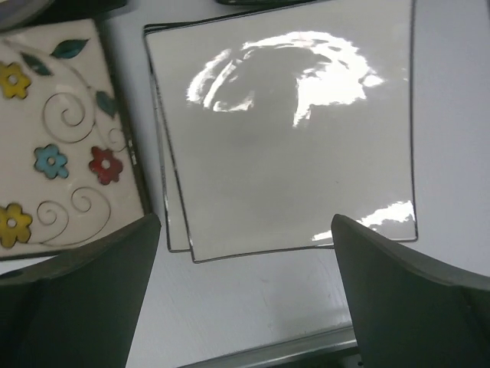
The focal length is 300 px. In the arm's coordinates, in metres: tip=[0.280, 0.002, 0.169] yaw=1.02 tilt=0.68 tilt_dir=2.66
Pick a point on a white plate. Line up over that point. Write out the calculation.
White plate: pixel (286, 101)
Spot straight below the gripper: (253, 174)
Offset right in the image ~ 0.030 m
Offset up in the image ~ 0.069 m
Image right, in the arm's axes = (cos(yaw), sin(yaw)) = (cos(1.02), sin(1.02)) = (0.523, 0.852)
Image up, in the arm's axes = (-sin(yaw), cos(yaw)) = (-0.852, 0.523)
Move = offset right * image right + offset up * image up = 0.030 * (0.523, 0.852) + 0.069 * (-0.852, 0.523) = (-0.043, 0.062) m
Goal = tip + move = (0.280, 0.002) + (-0.043, 0.062) = (0.237, 0.064) m
Distance to move = sqrt((-0.043)**2 + 0.062**2) = 0.075 m
Lined up before moving (within 0.02 m)? 0.075 >= 0.02, so no
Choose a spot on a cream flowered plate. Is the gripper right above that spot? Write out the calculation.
Cream flowered plate: pixel (69, 188)
Spot straight below the gripper: (253, 174)
Offset right in the image ~ -0.187 m
Offset up in the image ~ -0.014 m
Image right, in the arm's axes = (cos(yaw), sin(yaw)) = (cos(1.02), sin(1.02)) = (0.523, 0.852)
Image up, in the arm's axes = (-sin(yaw), cos(yaw)) = (-0.852, 0.523)
Move = offset right * image right + offset up * image up = -0.187 * (0.523, 0.852) + (-0.014) * (-0.852, 0.523) = (-0.086, -0.167) m
Goal = tip + move = (0.280, 0.002) + (-0.086, -0.167) = (0.194, -0.165) m
Distance to move = sqrt((-0.086)**2 + (-0.167)**2) = 0.188 m
Lined up (within 0.02 m)? 0.188 >= 0.02, so no
